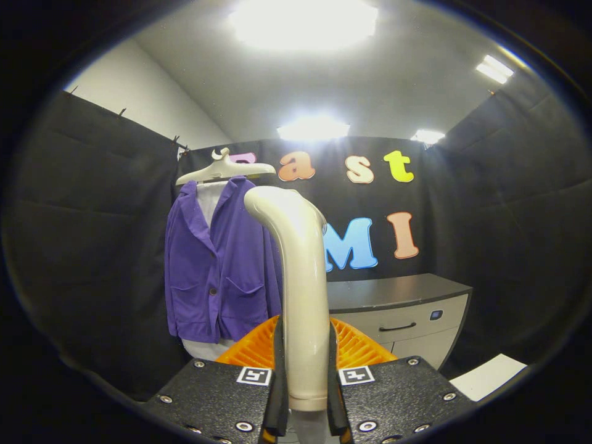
Q1. Which sits further from the lens, the purple jacket near [216, 266] or the cream garment steamer near [301, 283]?
A1. The purple jacket

Q2. Estimate, in the real 3D scene, the distance from the purple jacket near [216, 266] to the grey cabinet near [402, 309].
A2. 53.1 cm

Q3. Checking: how far is the grey cabinet near [402, 309] from my camera right now?
A3. 44.5 cm

Q4. How far is the cream garment steamer near [301, 283] located from the spot at pixel [450, 260]?
A4. 111.5 cm

Q5. Tell me how far into the scene the spot at pixel [415, 172] sits, measured from the camera.
A5. 110.5 cm

Q6. The spot at pixel [450, 260] — depth?
A6. 83.9 cm

